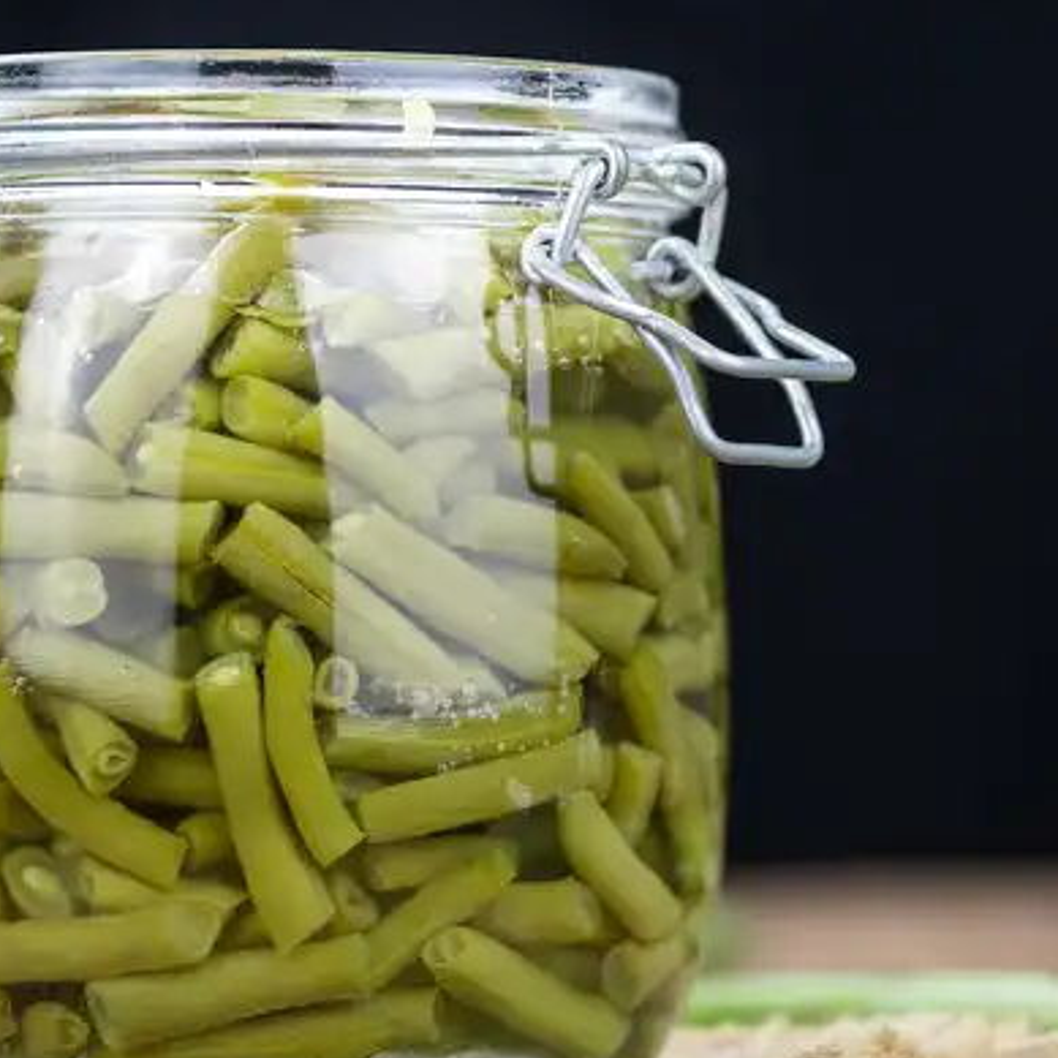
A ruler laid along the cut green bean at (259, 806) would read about 1.4 inches.
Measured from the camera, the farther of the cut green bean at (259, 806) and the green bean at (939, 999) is the green bean.
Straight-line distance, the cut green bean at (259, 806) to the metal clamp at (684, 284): 4.0 inches.
